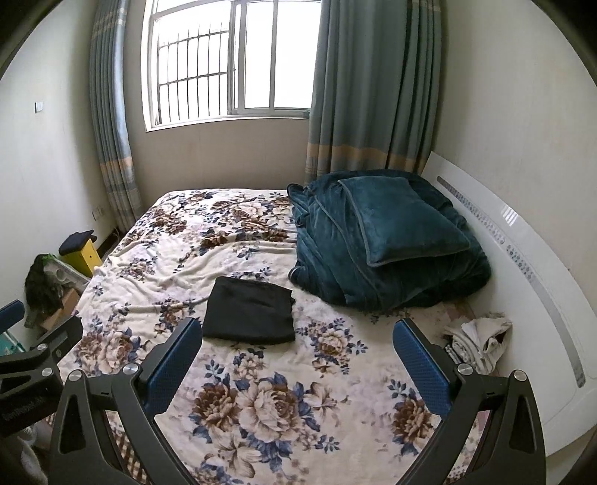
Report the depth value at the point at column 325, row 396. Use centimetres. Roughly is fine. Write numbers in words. fifty-eight centimetres
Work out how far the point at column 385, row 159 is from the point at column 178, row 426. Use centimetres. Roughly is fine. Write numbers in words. one hundred seventy-seven centimetres
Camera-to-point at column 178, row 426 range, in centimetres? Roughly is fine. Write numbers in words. forty-five centimetres
